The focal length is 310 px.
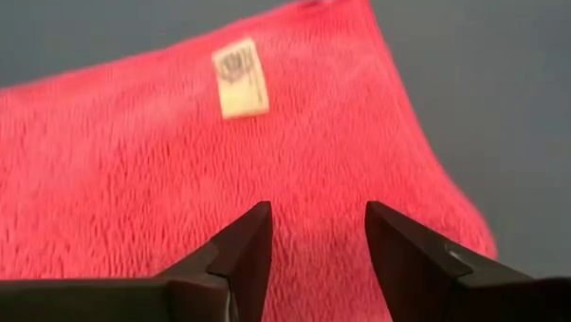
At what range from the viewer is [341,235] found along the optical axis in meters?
0.12

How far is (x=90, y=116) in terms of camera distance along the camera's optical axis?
0.14 m

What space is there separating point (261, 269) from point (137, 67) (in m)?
0.12

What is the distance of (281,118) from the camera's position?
0.462 ft

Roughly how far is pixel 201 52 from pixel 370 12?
0.09 metres

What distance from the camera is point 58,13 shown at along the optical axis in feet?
0.57

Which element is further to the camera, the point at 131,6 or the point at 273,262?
the point at 131,6

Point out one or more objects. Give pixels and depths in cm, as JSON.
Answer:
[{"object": "small white tag", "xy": [240, 79], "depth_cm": 14.6}]

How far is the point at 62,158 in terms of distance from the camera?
137 mm

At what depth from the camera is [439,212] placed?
0.416ft

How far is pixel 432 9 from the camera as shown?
16.5cm

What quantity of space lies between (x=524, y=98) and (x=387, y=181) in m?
0.08

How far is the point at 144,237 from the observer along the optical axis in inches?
4.93

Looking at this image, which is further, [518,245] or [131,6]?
[131,6]

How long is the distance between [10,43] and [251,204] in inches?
6.37

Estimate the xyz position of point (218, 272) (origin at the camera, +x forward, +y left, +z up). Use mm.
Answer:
(61, 13, -22)

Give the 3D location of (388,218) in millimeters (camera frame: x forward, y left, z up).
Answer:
(89, -30, -17)
